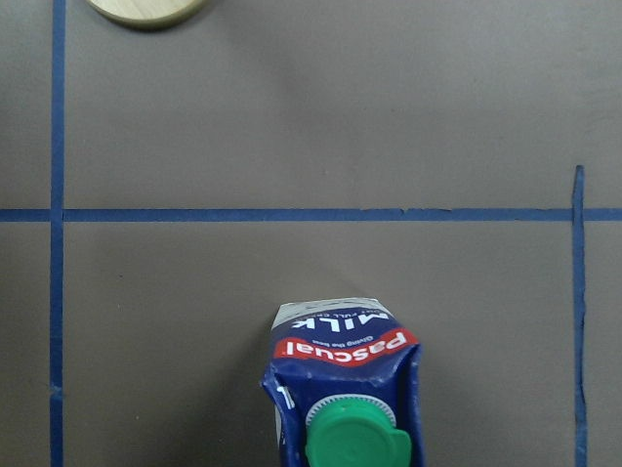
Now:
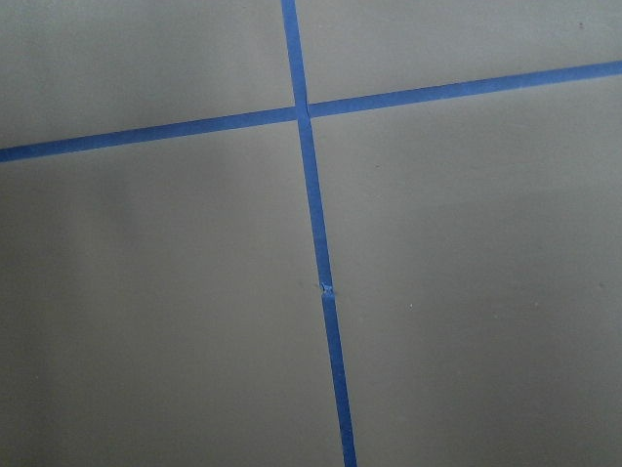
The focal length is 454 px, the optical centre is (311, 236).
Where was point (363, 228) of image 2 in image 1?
[100, 333]
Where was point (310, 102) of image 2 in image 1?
[64, 208]
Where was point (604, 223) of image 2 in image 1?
hidden
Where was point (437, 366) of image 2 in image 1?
out of view
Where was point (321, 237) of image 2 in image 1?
[58, 337]
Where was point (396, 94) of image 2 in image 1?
[147, 211]
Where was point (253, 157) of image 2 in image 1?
[4, 251]
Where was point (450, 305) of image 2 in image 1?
[175, 421]
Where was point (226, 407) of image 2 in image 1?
out of view
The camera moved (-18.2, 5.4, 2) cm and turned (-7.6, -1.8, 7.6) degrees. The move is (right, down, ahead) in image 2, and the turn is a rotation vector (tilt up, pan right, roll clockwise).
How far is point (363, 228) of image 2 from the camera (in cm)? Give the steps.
Same point in image 1: (100, 333)
Lens distortion: small
Without the rotation = (100, 333) rotated by (7.6, 1.8, -7.6) degrees = (132, 296)
Parallax in x = 132 - 363 = -231 px
Pixels from centre = 132 - 311 = -179 px
Depth = (focal length * move right - pixels from centre * move ahead) / parallax = (454 * (-18.2) - (-179) * 2) / (-231) = (-8262.8 - (-358)) / (-231) = -7904.8 / (-231) = 34.2 cm
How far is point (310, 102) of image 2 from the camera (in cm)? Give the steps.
Same point in image 1: (64, 208)
Lens distortion: small
Without the rotation = (64, 208) rotated by (7.6, 1.8, -7.6) degrees = (74, 180)
Parallax in x = 74 - 310 = -236 px
Pixels from centre = 74 - 311 = -237 px
Depth = (focal length * move right - pixels from centre * move ahead) / parallax = (454 * (-18.2) - (-237) * 2) / (-236) = (-8262.8 - (-474)) / (-236) = -7788.8 / (-236) = 33.0 cm
